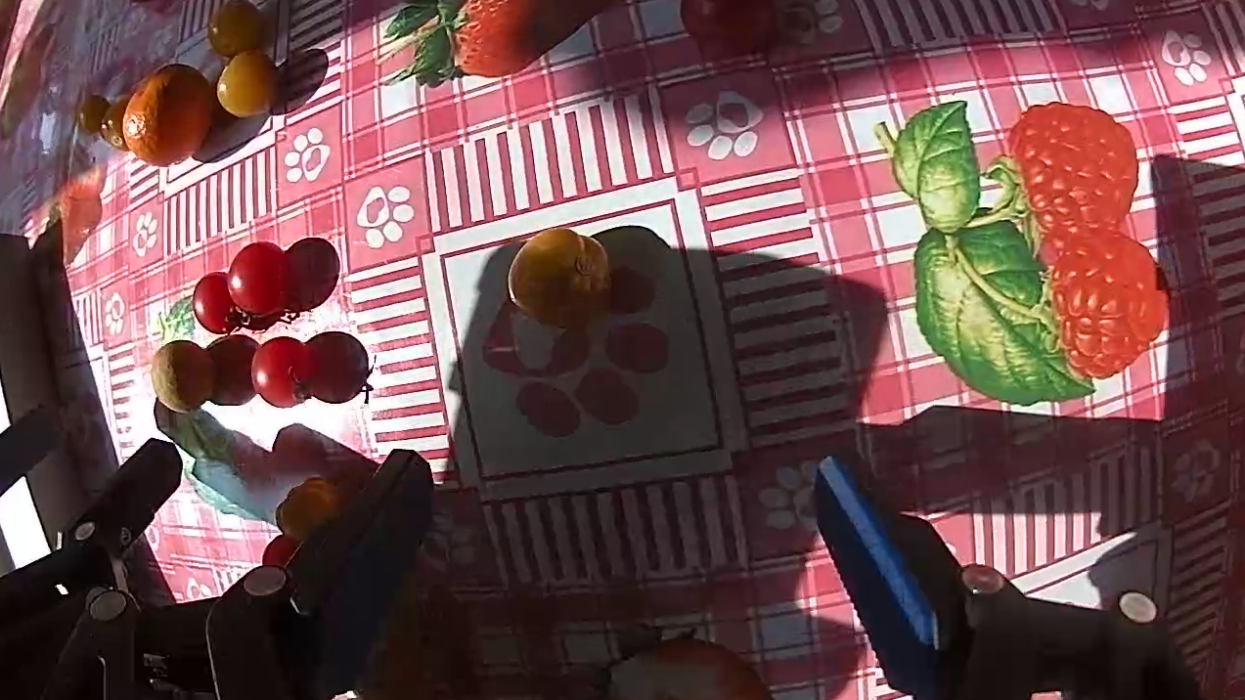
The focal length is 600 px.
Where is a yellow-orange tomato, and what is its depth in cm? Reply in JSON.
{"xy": [559, 280], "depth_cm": 13.5}
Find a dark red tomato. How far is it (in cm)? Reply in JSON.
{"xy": [726, 11], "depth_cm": 13.3}
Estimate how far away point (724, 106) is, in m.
0.15
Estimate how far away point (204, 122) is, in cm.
17.3
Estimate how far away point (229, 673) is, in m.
0.05
